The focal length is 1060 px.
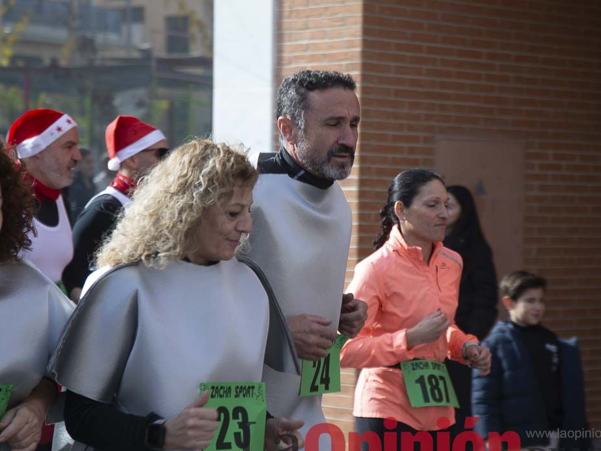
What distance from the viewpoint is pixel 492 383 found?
5590 millimetres

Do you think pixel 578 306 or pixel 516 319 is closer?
pixel 516 319

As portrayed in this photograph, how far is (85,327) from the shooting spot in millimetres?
2895

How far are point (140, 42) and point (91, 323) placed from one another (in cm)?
656

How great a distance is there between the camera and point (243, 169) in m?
3.04

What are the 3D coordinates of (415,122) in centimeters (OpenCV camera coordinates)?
(82, -73, 755)

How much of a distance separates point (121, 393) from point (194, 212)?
1.77ft

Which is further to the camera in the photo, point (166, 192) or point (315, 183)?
point (315, 183)

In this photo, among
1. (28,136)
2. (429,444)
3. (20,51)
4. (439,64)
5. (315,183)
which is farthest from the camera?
(20,51)

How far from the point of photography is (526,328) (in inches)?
227

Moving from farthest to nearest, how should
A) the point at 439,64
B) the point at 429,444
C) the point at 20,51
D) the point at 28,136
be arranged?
the point at 20,51 > the point at 439,64 > the point at 28,136 > the point at 429,444

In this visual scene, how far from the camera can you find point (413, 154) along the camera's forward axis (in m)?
7.54

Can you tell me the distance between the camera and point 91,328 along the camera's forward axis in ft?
9.49

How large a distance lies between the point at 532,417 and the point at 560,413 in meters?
0.23

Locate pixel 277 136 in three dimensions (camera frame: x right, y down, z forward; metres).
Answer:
(-0.16, -0.63, 7.43)

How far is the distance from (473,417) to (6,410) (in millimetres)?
3494

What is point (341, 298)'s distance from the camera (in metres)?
3.77

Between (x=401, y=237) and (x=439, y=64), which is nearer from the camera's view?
(x=401, y=237)

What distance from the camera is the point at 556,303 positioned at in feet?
28.8

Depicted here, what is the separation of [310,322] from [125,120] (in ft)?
9.90

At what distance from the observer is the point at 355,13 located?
7177mm

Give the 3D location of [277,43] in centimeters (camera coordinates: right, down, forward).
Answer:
(-16, -129, 750)

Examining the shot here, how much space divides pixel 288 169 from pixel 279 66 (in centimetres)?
392
